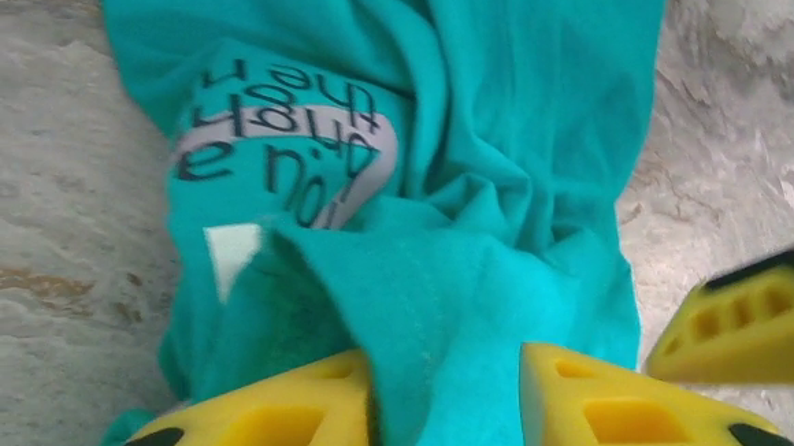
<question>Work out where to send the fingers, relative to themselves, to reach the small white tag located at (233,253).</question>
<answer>50 mm to the left, 3 mm up, 32 mm forward.</answer>
